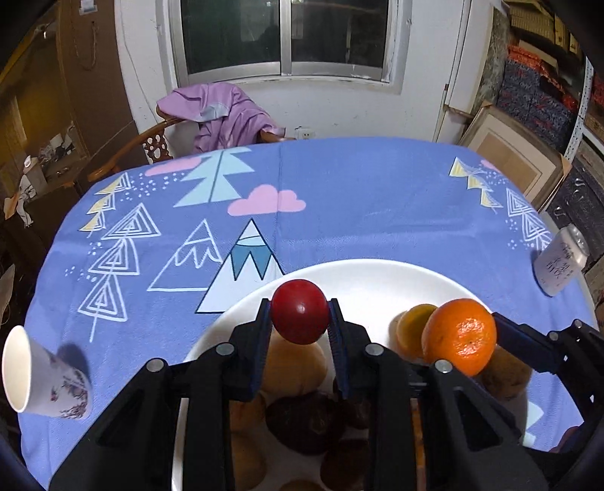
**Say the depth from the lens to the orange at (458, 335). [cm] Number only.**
8.7

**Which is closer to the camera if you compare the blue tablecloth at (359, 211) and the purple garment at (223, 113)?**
blue tablecloth

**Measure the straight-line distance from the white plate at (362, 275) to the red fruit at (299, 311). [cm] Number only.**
7.8

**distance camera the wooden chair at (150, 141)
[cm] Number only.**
72.5

